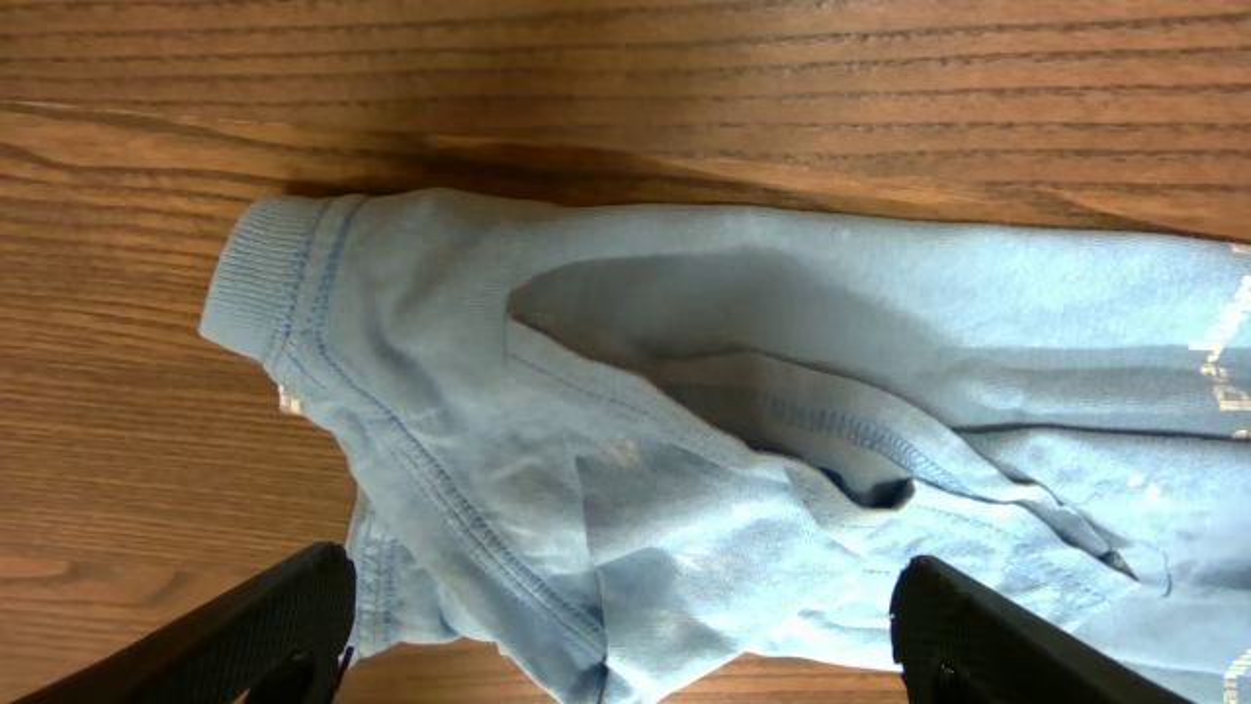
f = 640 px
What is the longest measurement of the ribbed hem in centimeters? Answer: close to 3.8 centimeters
